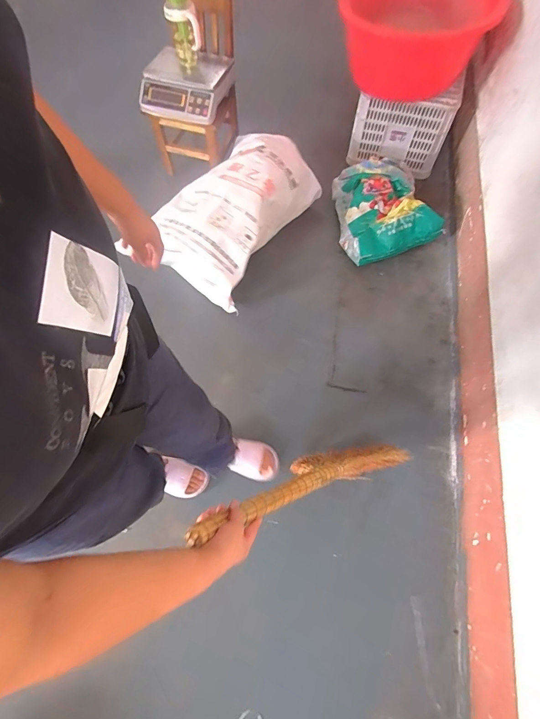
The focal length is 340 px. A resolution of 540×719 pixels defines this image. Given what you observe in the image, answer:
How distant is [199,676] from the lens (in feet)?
3.215

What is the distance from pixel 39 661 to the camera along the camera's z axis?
0.270 metres

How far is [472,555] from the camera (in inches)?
37.52

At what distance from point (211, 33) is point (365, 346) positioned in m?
1.451

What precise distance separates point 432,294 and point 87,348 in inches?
57.15

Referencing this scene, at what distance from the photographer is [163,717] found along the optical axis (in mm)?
936

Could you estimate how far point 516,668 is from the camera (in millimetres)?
747

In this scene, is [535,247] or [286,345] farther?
[286,345]

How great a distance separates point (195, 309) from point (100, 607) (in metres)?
1.132

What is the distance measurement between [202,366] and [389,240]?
93.7 cm

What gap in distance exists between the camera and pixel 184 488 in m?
1.091

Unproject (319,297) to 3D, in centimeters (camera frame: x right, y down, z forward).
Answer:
(21.2, -26.7, 148.1)

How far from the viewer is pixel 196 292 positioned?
4.609ft

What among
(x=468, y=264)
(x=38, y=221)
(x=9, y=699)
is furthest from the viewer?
(x=468, y=264)

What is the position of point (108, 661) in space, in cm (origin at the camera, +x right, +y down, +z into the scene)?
(-47.8, 89.7, 101.5)

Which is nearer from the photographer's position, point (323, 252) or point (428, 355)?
point (428, 355)

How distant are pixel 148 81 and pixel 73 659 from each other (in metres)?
1.775

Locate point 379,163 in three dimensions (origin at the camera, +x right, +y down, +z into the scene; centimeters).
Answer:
(46.3, -82.7, 144.7)

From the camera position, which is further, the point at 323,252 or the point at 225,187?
the point at 323,252

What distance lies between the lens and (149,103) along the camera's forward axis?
1421 millimetres

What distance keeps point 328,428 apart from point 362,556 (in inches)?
15.53

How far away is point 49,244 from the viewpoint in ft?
0.633

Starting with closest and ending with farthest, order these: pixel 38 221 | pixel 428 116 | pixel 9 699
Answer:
1. pixel 38 221
2. pixel 9 699
3. pixel 428 116
